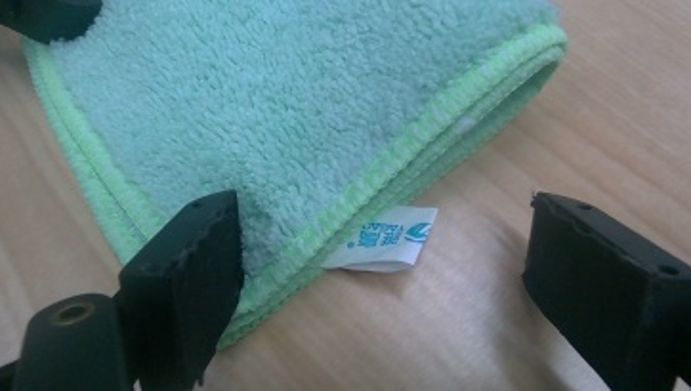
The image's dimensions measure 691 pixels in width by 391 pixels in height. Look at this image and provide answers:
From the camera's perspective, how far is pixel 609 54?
13.2 cm

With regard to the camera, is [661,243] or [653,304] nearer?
[653,304]

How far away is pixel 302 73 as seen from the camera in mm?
96

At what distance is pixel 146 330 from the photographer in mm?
63

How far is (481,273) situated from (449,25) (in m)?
0.060

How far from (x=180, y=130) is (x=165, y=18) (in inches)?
1.34

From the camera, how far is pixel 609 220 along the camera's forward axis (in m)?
0.075

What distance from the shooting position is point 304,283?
3.85 inches

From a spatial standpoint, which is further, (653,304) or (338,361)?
(338,361)

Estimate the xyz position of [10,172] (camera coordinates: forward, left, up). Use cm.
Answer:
(12.5, 10.1, 0.7)

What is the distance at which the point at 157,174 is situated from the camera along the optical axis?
100 mm

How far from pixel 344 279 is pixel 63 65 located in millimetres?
103

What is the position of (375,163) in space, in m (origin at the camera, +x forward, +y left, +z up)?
(0.087, -0.006, 0.007)

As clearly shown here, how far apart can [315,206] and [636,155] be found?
0.094 metres

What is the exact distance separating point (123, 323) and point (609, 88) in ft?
0.463

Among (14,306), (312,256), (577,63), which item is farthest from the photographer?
(577,63)

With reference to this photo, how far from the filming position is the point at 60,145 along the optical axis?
12.8 centimetres

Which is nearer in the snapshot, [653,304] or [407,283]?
[653,304]

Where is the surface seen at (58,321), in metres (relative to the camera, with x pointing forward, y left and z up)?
(0.059, 0.041, -0.018)

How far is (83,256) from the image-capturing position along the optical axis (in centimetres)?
11.3

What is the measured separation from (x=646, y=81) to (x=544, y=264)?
0.084m

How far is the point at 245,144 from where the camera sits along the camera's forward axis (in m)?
0.096

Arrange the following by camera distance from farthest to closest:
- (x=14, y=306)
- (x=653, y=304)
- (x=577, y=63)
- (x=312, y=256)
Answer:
1. (x=577, y=63)
2. (x=14, y=306)
3. (x=312, y=256)
4. (x=653, y=304)
